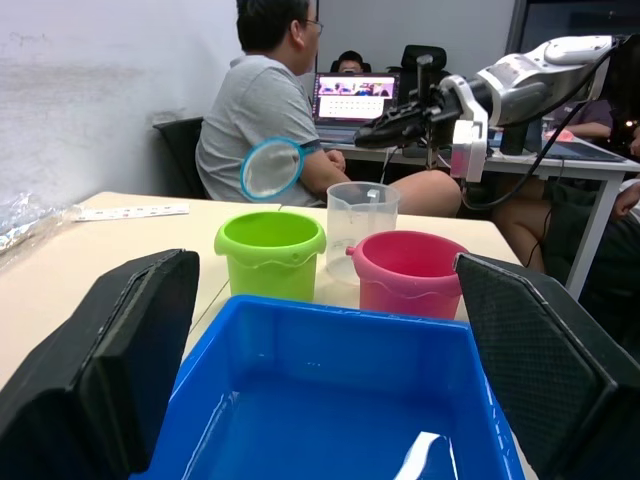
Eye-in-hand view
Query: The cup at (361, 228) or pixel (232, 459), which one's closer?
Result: pixel (232, 459)
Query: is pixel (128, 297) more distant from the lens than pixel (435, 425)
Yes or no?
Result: no
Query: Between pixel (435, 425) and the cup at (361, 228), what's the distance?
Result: approximately 25.4 centimetres
